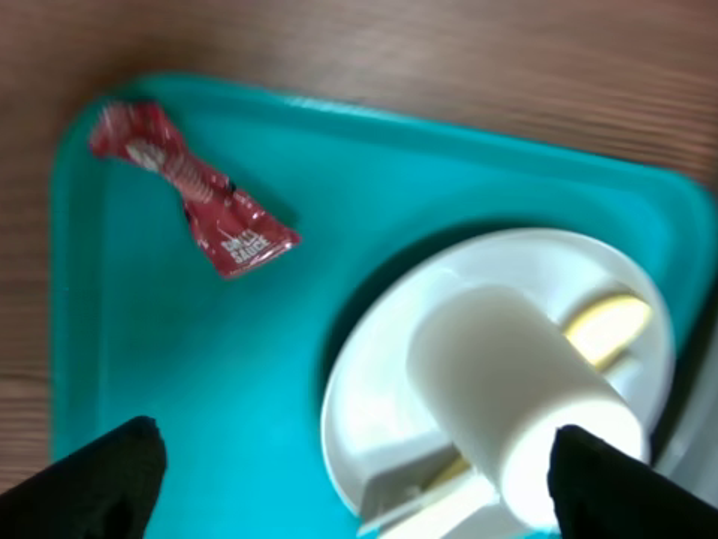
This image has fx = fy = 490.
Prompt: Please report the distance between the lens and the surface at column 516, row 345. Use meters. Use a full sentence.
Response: The photo places the surface at column 516, row 345 at a depth of 0.196 metres.

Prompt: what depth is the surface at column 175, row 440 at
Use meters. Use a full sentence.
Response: The camera sees the surface at column 175, row 440 at a depth of 0.235 metres.

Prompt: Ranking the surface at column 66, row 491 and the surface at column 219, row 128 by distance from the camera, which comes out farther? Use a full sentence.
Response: Checking the surface at column 66, row 491 against the surface at column 219, row 128, the farther from the camera turns out to be the surface at column 219, row 128.

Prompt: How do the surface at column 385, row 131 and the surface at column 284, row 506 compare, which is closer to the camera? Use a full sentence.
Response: Looking at the surface at column 385, row 131 and the surface at column 284, row 506, what sits nearer the lens is the surface at column 385, row 131.

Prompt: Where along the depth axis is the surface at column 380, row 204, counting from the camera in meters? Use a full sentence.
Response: Along the camera's viewing axis, the surface at column 380, row 204 is 0.214 metres out.

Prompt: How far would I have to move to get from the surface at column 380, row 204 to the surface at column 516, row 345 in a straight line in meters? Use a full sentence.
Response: The distance separating the surface at column 380, row 204 and the surface at column 516, row 345 is roughly 0.082 metres.

